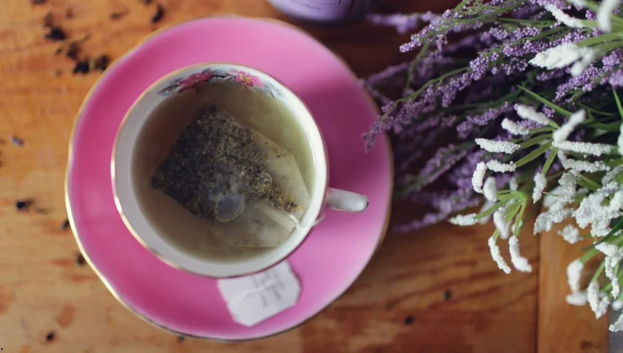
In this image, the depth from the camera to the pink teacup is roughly 32.6 cm.
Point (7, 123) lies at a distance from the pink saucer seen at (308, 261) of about 15.4 cm.
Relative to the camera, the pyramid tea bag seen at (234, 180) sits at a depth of 32.7 cm.
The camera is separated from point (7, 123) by 33.7 cm.
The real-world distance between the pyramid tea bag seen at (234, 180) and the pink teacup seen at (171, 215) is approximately 3.3 cm.
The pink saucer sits 33.6 cm from the camera.
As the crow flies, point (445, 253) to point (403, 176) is 4.4 cm.
